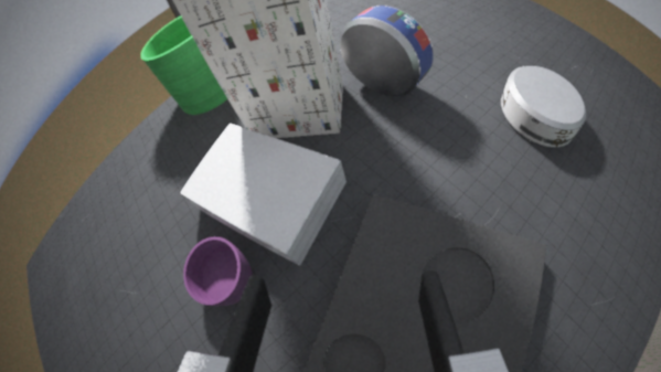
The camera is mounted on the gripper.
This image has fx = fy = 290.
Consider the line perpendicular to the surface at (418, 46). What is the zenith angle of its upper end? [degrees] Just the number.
60
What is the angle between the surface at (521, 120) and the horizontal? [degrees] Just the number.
90
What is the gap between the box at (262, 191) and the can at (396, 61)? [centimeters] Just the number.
9.8
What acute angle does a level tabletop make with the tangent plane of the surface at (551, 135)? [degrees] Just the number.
90
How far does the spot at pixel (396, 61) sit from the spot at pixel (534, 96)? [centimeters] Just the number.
12.8
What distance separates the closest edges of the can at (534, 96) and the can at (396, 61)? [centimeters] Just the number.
7.4
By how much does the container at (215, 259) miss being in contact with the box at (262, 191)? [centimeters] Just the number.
1.1
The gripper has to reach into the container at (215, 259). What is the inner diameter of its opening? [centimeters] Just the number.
4.6
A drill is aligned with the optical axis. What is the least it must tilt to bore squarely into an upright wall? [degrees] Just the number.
59
